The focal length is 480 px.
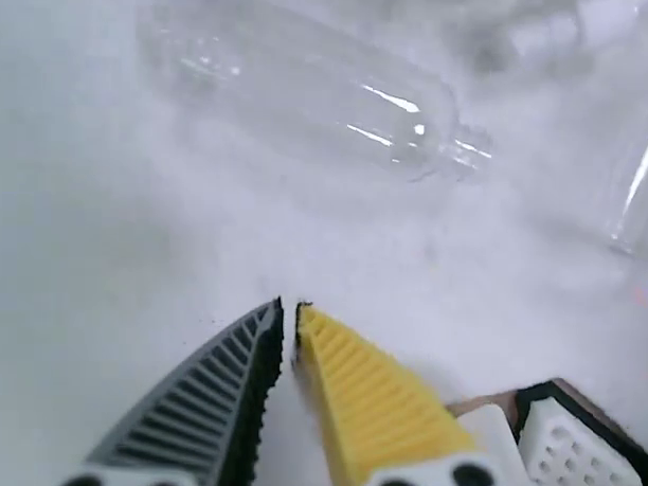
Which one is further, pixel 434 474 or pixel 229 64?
pixel 229 64

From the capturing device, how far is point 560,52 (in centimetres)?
17.6

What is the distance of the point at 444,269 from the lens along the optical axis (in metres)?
0.201

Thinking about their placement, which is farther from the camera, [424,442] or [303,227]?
[303,227]

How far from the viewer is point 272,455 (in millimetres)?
236

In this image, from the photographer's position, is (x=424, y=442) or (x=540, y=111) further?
(x=540, y=111)

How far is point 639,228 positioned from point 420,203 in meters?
0.083

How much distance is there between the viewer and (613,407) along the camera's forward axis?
204 mm

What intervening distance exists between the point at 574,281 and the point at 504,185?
0.159 ft

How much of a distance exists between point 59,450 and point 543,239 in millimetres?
261

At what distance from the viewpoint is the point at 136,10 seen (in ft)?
0.643

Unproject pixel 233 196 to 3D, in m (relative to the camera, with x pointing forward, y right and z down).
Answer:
(0.207, -0.039, -0.020)

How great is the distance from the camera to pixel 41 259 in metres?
0.227

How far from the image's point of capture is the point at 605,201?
185 millimetres

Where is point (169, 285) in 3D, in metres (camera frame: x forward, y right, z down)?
(0.221, -0.071, 0.020)

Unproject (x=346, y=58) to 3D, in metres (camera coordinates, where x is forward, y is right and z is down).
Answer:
(0.188, 0.009, -0.072)

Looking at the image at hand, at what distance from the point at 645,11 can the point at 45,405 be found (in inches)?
12.50

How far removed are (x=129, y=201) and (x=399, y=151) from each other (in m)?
0.121

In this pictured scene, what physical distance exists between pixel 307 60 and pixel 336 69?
0.47 inches

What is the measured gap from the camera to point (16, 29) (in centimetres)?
20.5

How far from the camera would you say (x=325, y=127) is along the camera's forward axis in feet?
0.639
